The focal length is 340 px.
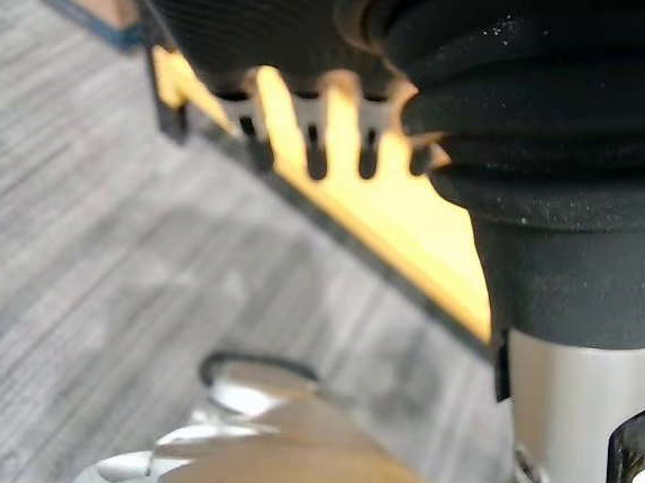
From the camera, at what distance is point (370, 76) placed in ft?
0.329

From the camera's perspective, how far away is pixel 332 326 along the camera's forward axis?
559mm

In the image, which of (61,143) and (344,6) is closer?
(344,6)

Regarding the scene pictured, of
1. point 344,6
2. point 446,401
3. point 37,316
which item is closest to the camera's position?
point 344,6

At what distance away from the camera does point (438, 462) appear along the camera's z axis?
55.3cm

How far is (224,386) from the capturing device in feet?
1.578

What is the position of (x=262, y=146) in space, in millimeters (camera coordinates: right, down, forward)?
(-28, -45, 161)

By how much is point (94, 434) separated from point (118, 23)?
60.5 cm

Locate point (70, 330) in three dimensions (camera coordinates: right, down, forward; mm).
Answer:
(-325, 116, 440)

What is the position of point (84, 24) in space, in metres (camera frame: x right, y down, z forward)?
(-0.382, -0.350, 0.552)

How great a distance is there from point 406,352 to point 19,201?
621 mm

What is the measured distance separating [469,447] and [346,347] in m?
0.280

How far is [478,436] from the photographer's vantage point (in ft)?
1.935

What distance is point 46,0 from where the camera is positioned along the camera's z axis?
1.778 ft

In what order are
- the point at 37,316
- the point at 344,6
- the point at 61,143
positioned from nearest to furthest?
the point at 344,6
the point at 37,316
the point at 61,143

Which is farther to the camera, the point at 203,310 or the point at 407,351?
the point at 407,351

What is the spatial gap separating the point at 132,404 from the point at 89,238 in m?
0.232

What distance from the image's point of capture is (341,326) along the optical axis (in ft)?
1.852

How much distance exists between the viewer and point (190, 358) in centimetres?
47.8

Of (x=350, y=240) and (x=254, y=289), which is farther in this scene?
(x=350, y=240)

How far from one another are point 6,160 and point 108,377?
0.328 m

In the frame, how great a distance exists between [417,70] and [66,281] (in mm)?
537

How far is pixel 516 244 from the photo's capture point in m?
0.052
